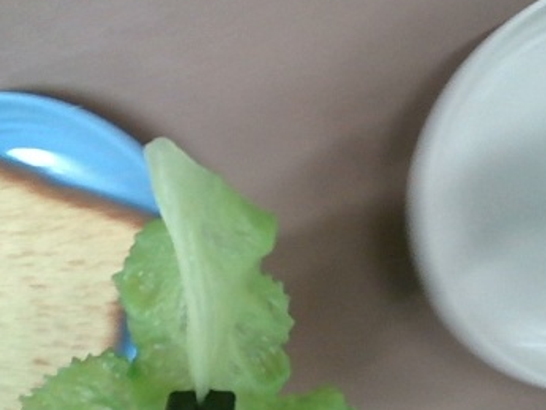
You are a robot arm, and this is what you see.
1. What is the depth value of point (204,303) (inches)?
6.4 inches.
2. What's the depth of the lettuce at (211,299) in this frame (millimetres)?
164 millimetres.
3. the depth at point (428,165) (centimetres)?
30.4 centimetres.
